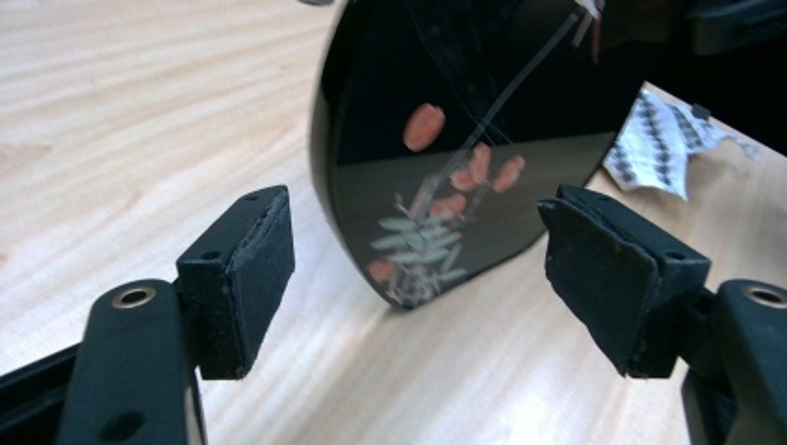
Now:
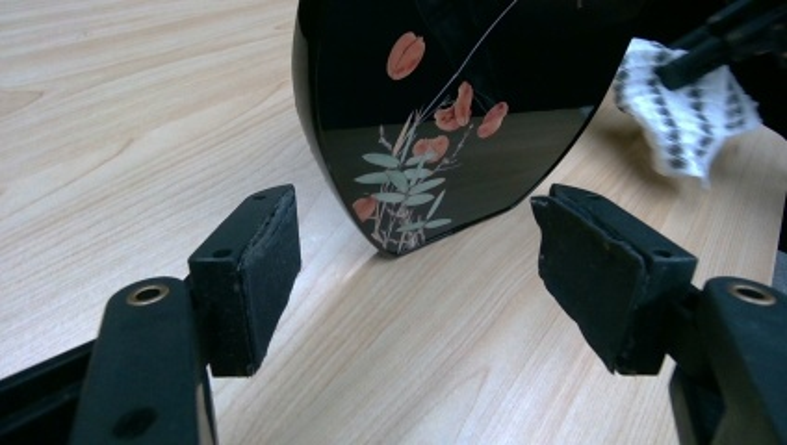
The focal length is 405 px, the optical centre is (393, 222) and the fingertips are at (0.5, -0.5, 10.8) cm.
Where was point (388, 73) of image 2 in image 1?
[406, 143]
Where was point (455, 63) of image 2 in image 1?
[470, 127]
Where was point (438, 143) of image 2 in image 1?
[456, 202]
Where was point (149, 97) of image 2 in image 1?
[156, 146]
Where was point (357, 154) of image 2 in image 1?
[372, 218]
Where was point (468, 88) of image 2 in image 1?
[486, 148]
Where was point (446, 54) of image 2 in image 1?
[464, 120]
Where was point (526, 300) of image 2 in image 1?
[545, 351]
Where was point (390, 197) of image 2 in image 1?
[406, 257]
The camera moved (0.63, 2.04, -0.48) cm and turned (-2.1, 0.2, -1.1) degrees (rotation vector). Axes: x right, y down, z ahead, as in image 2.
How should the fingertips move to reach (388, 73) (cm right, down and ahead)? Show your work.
Match in image 1: (406, 143)
Lens distortion: small
Without the rotation = (406, 143) rotated by (2.1, -0.2, 1.1) degrees = (406, 128)
Parallax in y = 128 - 73 = 55 px
Pixels from centre = 128 - 222 = -94 px
Depth = (focal length * move down - pixels from centre * move ahead) / parallax = (405 * 2.04 - (-94) * (-0.48)) / 55 = (826.2 - 45.12) / 55 = 781.08 / 55 = 14.2 cm
Right of the camera = (x - centre x) * depth / focal length = (388 - 393) * 14.2 / 405 = -0.2 cm
Down from the camera = (y - centre y) * depth / focal length = (73 - 222) * 14.2 / 405 = -5.2 cm
Offset = (right, down, depth) - fingertips = (-0.2, -5.2, 14.2) - (0.5, -0.5, 10.8) = (-0.7, -4.7, 3.4) cm
If I closed now, would that point be between the fingertips? no
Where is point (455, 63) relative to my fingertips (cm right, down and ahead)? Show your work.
Match in image 1: (470, 127)
Lens distortion: small
Without the rotation = (470, 127) rotated by (2.1, -0.2, 1.1) degrees = (471, 113)
Parallax in y = 113 - 63 = 50 px
Pixels from centre = 113 - 222 = -109 px
Depth = (focal length * move down - pixels from centre * move ahead) / parallax = (405 * 2.04 - (-109) * (-0.48)) / 50 = (826.2 - 52.32) / 50 = 773.88 / 50 = 15.5 cm
Right of the camera = (x - centre x) * depth / focal length = (455 - 393) * 15.5 / 405 = 2.4 cm
Down from the camera = (y - centre y) * depth / focal length = (63 - 222) * 15.5 / 405 = -6.1 cm
Offset = (right, down, depth) - fingertips = (2.4, -6.1, 15.5) - (0.5, -0.5, 10.8) = (1.9, -5.6, 4.7) cm
If I closed now, would that point be between the fingertips? no
